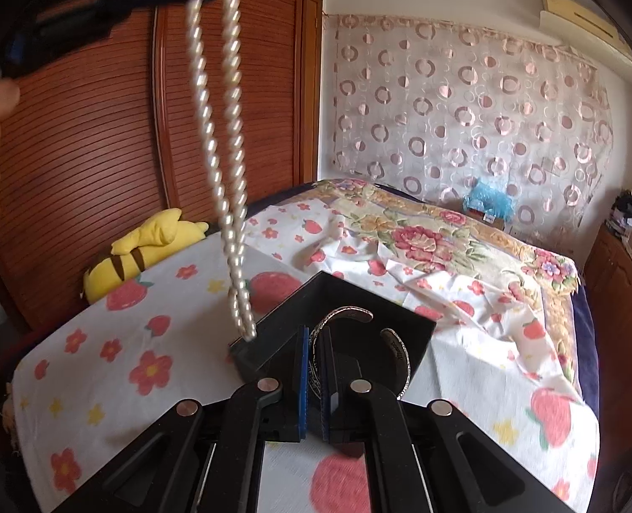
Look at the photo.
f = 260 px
Distance of the surface at (104,253) from the lens? Use centimetres. Round it. Number only.
=> 49
Distance of the surface at (417,230) from the lens? Use centimetres. Round it. Number only.
=> 105
Distance of the surface at (167,342) from the lens? Use centimetres. Round it. Number only.
=> 24
